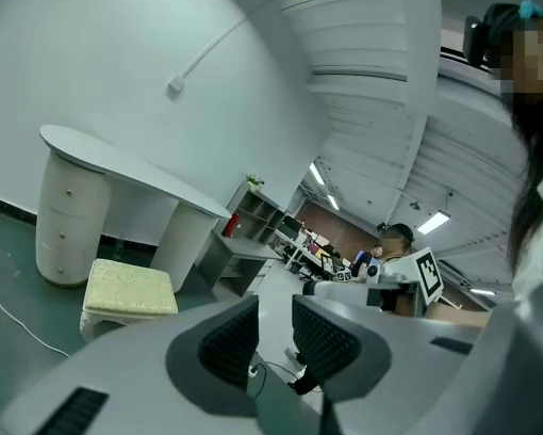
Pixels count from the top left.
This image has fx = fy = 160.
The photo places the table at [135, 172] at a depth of 0.6 metres.
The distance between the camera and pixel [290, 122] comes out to 1.7 metres.
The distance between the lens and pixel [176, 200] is 1.2 metres.
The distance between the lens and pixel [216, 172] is 1.4 metres.
